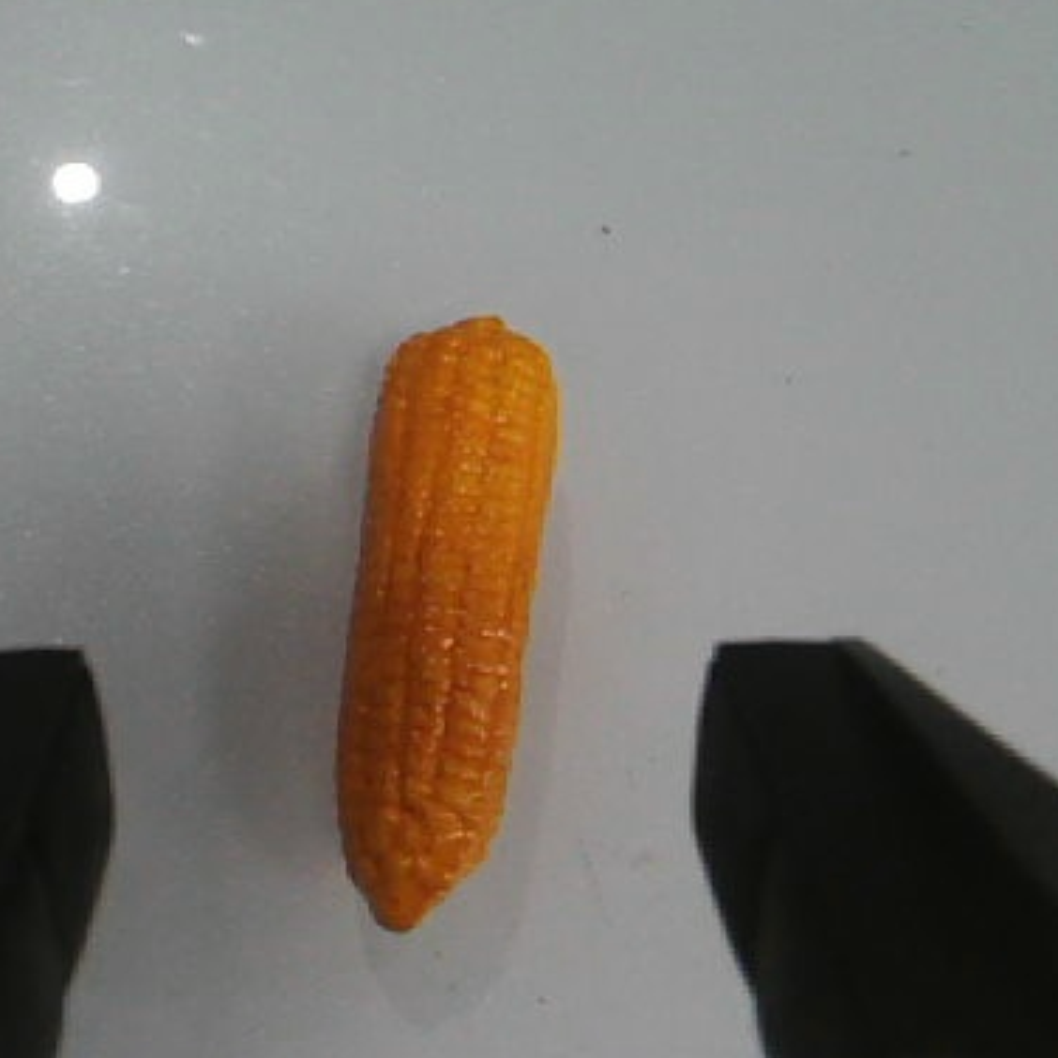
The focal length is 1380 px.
Measured side to side, is the corn at [468, 412] larger than 0.98 in? Reply YES or NO.
Answer: YES
How long would the corn at [468, 412] be if I held it up to a ruler, in inches? A rough figure will do. Just the number.
Answer: 5
What distance is the corn at [468, 412] from the camera at, in inches? A rough figure will do. Just the number.
Answer: 12
